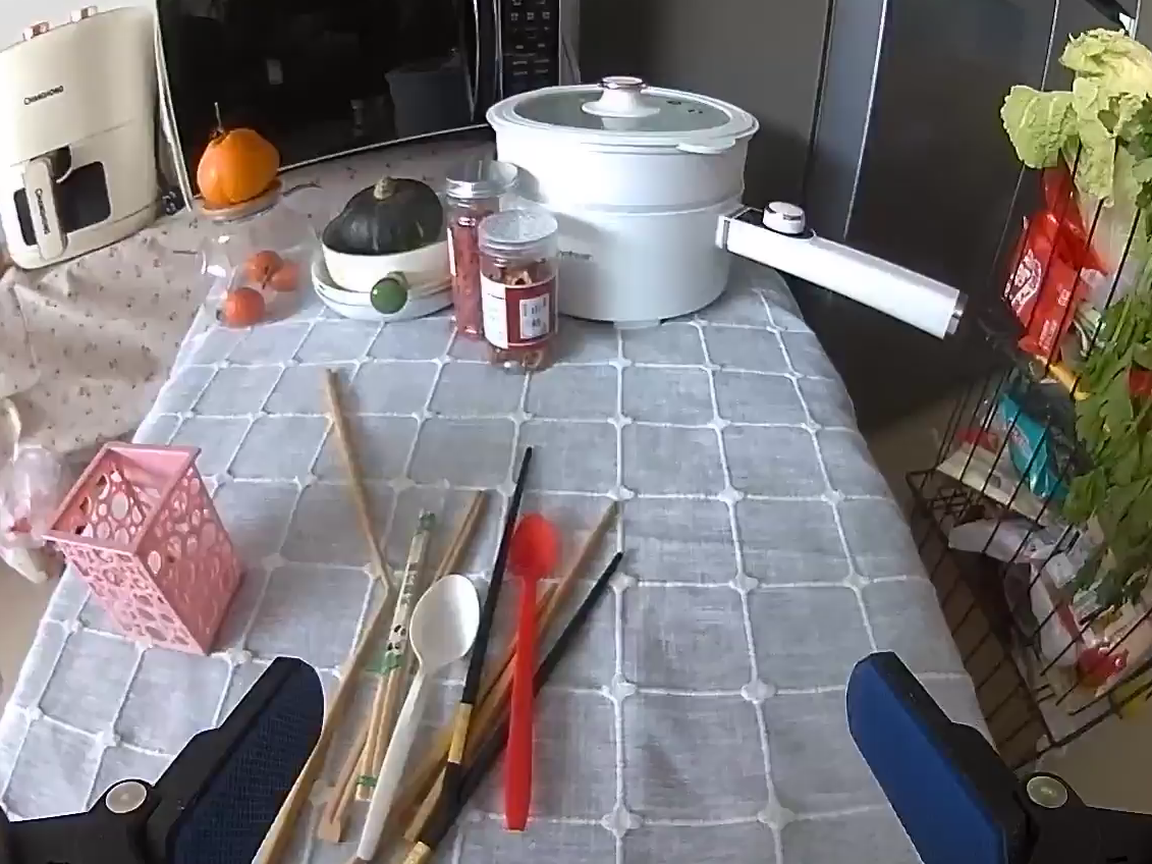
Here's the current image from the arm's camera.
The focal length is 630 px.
Query: If pixels are streamed from the bottom row upward, does the white spoon at (445, 611) arrive before the green squash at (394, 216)?
Result: yes
Query: If a torch held at the camera lights two identical objects, which ends up lit more weakly, the white spoon at (445, 611) or the green squash?
Result: the green squash
Query: Sorting by position in the frame with the lowest in the image listed first, which of the green squash or the white spoon at (445, 611) comes first?
Result: the white spoon
Query: If a scanner read this picture from top to bottom, which of the jar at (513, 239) or the red spoon at (531, 561) would get scanned last?
Result: the red spoon
